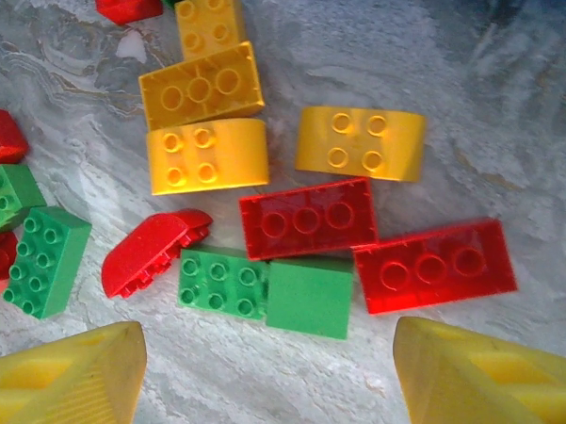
Sweeping your gaze down the frame from its upper edge, which would you notice first, the green brick at (52, 245) or the yellow lego at (355, 141)?
A. the green brick
B. the yellow lego
B

When shrinking the frame from the right edge only, which survives the crop longest, the yellow lego at (355, 141) or the green brick at (52, 245)?
A. the green brick
B. the yellow lego
A

Which side of the red lego at (454, 263), left or right from the camera's view, is nearer to the yellow lego at (355, 141) for a hand to reach in?
A. left
B. right
A

Which side edge of the image, left or right, would the green brick at (52, 245) reach if pushed sideways along the longest route out?
A. left
B. right
B

